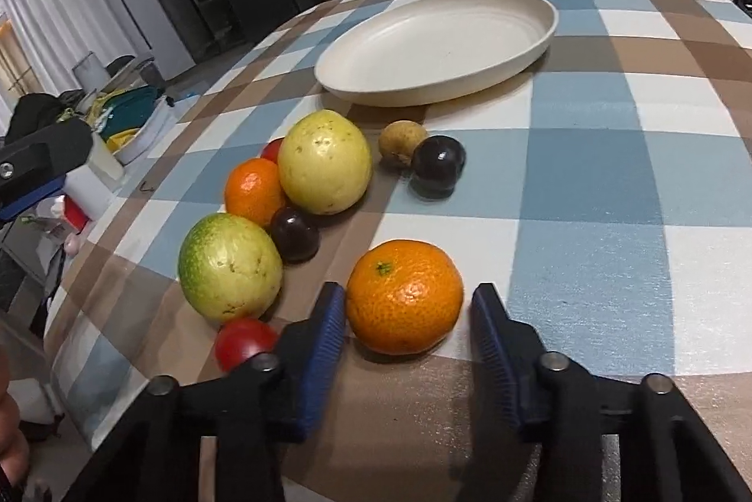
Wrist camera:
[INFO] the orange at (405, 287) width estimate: 3.8 centimeters
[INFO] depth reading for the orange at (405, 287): 11.1 centimeters
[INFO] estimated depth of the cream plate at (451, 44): 28.5 centimeters
